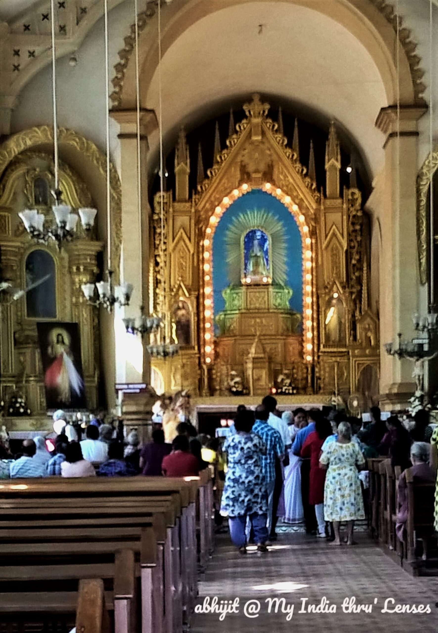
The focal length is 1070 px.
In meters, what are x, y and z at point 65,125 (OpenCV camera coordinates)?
(-2.69, -3.35, 18.84)

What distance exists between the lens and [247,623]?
284 inches

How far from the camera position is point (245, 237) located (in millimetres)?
24469

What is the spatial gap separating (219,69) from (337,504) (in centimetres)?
1359

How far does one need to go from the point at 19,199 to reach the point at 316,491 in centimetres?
945

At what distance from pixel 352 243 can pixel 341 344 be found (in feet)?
7.49

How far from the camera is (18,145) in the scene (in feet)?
60.7

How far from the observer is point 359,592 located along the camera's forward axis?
823 centimetres

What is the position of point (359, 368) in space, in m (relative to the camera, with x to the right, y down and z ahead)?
(3.06, 1.14, 23.34)

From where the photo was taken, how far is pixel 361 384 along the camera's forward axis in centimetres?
2342

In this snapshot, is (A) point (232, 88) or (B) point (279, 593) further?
(A) point (232, 88)

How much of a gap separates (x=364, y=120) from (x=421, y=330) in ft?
23.9

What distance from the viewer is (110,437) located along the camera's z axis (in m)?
13.0

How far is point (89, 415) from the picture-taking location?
18.2m

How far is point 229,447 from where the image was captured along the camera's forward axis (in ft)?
34.3

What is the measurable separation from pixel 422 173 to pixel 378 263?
529 cm

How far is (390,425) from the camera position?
12.1m

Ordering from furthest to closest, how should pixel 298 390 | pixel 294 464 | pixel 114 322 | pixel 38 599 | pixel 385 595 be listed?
pixel 298 390
pixel 114 322
pixel 294 464
pixel 385 595
pixel 38 599

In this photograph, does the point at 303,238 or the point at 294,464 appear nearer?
the point at 294,464

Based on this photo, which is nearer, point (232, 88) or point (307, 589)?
point (307, 589)

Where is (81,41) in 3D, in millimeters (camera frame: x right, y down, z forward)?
(-2369, -4741, 18484)

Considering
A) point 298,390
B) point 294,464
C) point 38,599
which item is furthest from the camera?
point 298,390

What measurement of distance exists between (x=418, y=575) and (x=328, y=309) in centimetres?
1503
